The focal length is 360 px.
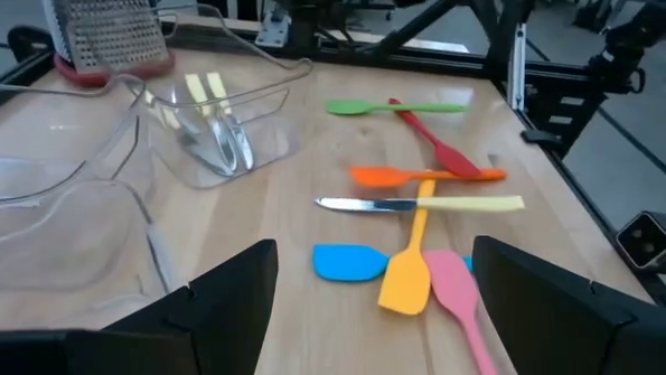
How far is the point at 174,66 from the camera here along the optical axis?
0.557 metres

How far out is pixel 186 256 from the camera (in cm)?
31.2

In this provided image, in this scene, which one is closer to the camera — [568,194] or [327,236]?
[327,236]

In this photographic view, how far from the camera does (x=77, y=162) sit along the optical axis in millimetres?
385

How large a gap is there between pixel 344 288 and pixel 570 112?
2.084 ft

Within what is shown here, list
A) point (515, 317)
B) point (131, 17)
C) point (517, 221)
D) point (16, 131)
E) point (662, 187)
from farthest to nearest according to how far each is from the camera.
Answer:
point (662, 187) > point (131, 17) > point (16, 131) > point (517, 221) > point (515, 317)

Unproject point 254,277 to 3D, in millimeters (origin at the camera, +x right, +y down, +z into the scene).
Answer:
(-18, 21, 86)

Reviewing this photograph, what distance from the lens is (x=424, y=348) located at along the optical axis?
0.269 m

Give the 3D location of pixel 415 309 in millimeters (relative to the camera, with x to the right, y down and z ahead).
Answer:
(65, 95, 282)

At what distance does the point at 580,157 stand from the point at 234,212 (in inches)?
87.04

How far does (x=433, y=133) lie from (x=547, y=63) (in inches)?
14.88

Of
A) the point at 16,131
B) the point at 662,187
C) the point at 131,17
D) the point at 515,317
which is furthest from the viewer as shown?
the point at 662,187

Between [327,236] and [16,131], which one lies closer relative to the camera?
[327,236]

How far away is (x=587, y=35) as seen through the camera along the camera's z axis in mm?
3464

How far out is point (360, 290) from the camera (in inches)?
11.88

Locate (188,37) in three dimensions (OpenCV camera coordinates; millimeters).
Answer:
(-249, -259, 624)

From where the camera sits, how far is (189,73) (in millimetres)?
550

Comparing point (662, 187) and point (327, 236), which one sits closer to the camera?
point (327, 236)

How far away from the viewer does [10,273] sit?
28.4cm

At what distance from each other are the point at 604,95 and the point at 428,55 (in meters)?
0.346

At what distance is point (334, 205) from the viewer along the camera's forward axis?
373 millimetres

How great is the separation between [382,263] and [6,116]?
469 millimetres

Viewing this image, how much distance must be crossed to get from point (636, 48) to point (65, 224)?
86.3 cm
